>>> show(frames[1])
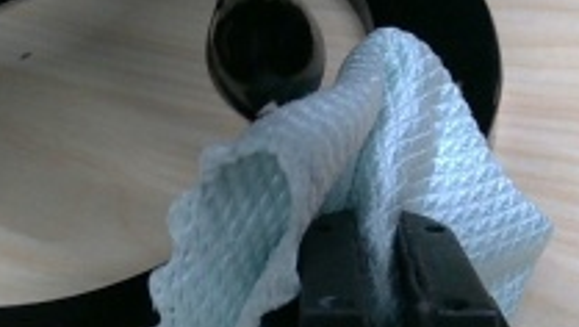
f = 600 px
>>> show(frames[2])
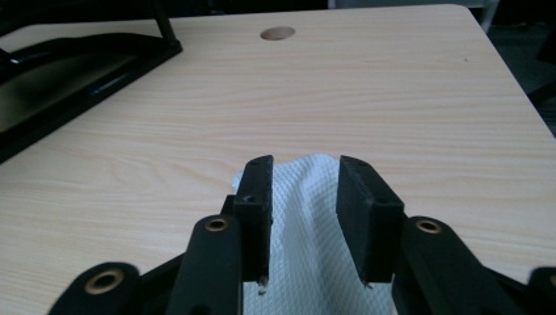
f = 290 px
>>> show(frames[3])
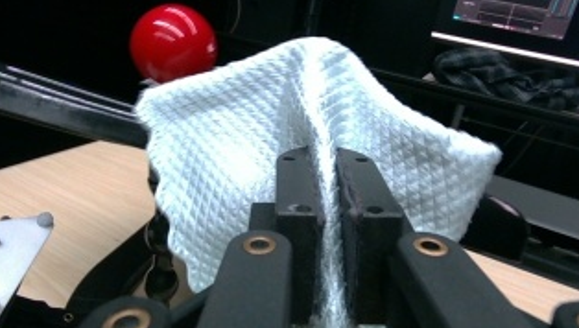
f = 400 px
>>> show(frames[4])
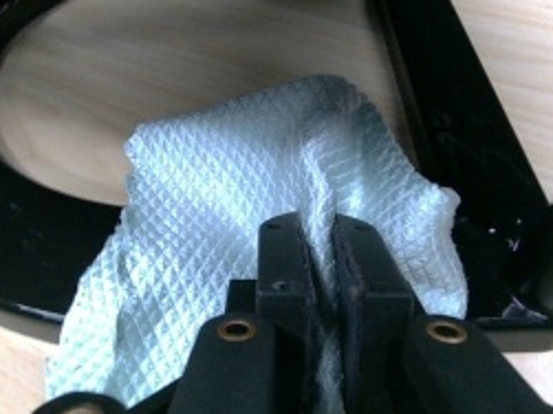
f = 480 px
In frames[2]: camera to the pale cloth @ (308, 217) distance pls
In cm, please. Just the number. 16.1
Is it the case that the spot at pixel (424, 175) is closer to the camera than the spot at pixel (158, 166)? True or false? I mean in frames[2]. True
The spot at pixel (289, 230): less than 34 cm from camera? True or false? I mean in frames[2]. True
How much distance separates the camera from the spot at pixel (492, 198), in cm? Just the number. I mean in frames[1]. 11.7
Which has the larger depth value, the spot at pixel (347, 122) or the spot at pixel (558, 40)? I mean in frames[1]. spot at pixel (558, 40)
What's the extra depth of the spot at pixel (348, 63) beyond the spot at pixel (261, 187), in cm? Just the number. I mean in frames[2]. 23.5
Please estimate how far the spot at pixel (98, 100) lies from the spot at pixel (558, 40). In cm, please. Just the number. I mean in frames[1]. 15.9
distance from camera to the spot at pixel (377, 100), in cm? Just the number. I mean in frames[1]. 11.5
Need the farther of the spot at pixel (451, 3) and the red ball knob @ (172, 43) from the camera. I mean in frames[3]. spot at pixel (451, 3)
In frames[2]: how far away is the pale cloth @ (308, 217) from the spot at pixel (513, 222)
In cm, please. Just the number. 11.6
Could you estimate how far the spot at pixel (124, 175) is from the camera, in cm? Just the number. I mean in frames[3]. 55.8
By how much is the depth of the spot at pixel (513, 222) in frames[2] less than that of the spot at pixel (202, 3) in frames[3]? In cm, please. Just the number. 121.0
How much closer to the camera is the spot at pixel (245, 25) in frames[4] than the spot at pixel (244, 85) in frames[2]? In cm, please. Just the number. 8.3
